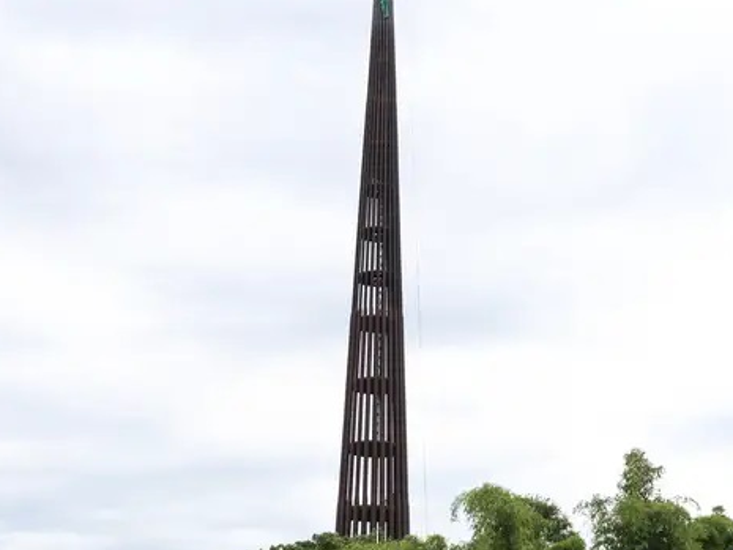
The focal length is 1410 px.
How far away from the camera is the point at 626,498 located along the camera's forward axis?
27027 mm

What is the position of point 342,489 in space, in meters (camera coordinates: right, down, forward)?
(-0.80, 7.32, 47.79)

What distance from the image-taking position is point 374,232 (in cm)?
5130

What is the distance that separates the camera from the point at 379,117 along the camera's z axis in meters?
52.3

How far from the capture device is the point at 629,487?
2766 centimetres

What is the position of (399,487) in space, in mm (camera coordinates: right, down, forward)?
(1134, 7294, 47975)

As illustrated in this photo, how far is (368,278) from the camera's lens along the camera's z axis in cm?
5092

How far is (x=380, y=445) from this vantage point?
48445 millimetres

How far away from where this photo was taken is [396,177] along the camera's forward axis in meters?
52.0

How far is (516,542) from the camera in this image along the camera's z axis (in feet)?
85.6

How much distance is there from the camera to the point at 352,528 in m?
47.2

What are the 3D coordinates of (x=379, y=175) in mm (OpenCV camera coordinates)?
(463, -3593, 51641)
